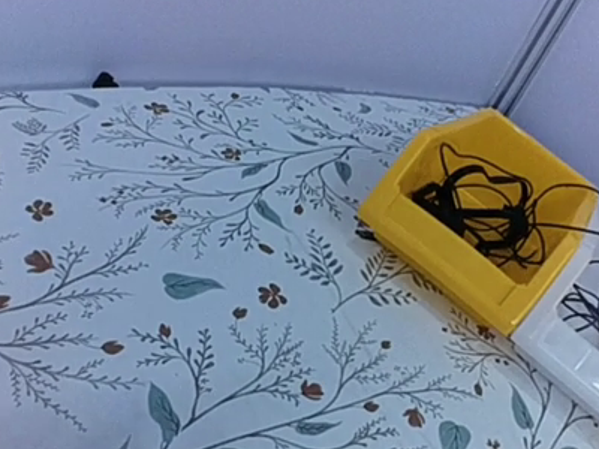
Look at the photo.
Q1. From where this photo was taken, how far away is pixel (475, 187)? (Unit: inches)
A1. 15.4 inches.

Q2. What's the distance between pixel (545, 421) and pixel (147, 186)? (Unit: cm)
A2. 28.5 centimetres.

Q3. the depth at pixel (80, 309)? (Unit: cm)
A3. 23.0 centimetres.

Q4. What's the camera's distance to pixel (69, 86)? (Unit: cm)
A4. 40.2 centimetres.

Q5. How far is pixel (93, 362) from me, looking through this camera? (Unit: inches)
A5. 8.3 inches.

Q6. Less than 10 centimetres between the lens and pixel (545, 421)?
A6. No.

